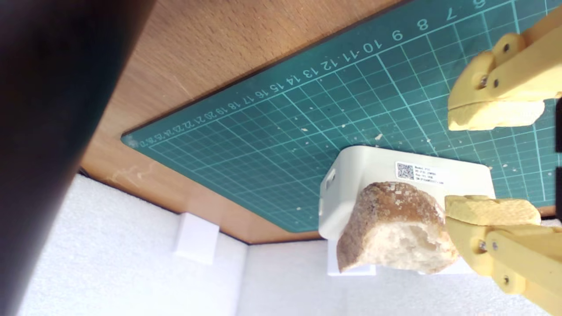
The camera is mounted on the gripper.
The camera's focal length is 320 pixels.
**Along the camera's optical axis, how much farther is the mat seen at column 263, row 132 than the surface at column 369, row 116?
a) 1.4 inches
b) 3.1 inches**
a

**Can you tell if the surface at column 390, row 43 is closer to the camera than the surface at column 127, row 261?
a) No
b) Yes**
b

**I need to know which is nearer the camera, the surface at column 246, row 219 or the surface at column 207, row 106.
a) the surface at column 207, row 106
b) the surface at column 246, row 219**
a

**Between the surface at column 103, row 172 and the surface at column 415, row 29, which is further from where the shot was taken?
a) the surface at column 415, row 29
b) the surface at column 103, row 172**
b

